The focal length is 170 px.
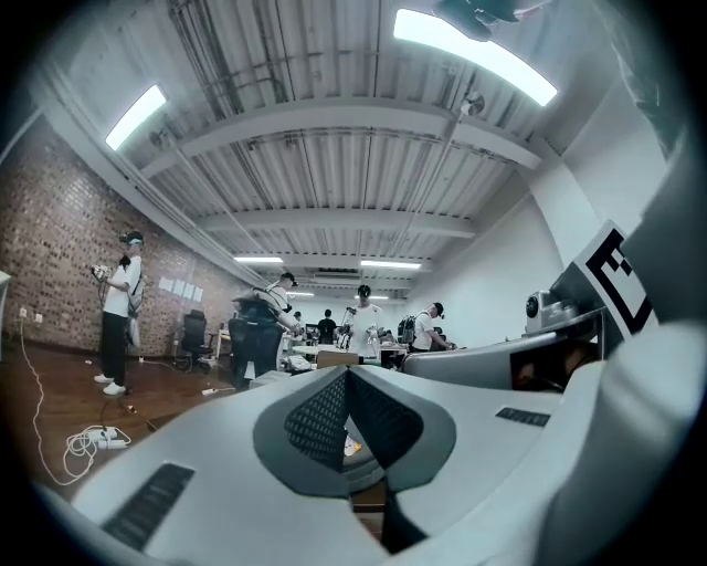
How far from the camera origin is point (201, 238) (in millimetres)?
2686

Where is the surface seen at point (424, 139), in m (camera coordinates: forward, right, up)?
(1.431, 0.829, 1.561)

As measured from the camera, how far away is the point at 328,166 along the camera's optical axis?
1.889 metres

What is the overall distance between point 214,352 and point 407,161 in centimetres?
534.6

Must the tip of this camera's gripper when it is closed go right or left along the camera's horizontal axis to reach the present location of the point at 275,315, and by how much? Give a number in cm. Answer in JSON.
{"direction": "left", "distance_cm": 66.2}

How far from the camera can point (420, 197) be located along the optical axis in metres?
2.303

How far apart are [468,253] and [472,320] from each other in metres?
1.346

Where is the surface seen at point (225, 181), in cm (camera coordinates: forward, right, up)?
(196.6, -189.0, 150.0)

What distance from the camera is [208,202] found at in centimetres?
230.5

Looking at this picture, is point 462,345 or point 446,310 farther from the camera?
point 446,310

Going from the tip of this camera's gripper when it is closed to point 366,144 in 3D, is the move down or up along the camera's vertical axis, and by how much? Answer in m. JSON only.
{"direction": "up", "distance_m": 1.610}

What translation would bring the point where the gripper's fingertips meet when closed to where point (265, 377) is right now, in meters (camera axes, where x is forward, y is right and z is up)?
(0.528, -0.386, -0.384)

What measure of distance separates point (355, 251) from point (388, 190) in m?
2.033

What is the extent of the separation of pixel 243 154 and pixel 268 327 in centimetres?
213.5

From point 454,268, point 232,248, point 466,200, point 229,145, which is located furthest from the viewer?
point 232,248

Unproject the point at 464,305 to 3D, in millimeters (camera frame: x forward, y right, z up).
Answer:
(3085, 2411, -539)

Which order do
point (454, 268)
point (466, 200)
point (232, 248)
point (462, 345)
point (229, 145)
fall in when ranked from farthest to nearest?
point (232, 248), point (454, 268), point (462, 345), point (466, 200), point (229, 145)

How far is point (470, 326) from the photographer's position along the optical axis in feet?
9.353

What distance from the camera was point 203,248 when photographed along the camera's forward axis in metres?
2.976

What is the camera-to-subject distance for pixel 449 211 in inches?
100.67

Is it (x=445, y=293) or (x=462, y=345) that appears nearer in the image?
(x=462, y=345)

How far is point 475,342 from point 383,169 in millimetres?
3375

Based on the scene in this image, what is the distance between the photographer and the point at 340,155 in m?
1.744

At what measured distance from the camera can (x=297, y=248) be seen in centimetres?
411.6

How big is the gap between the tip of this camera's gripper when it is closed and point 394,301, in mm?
4880

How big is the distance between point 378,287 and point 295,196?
331.3 centimetres

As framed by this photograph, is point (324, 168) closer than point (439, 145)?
No
